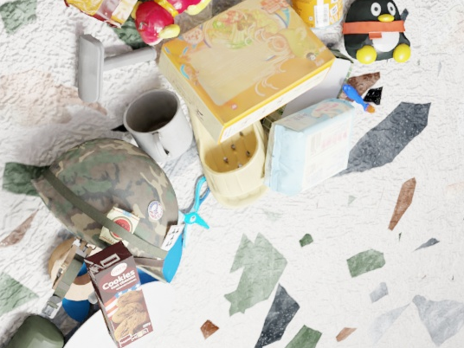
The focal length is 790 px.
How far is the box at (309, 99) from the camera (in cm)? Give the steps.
Opposite edges: (265, 142), (351, 60)
Physical size ≈ 19.0 cm
Size in pixels = √((351 − 265)² + (142 − 60)²) = 119 px
Depth = focal length × physical size ÷ size in pixels = 790 × 19.0 ÷ 119 = 126.1 cm
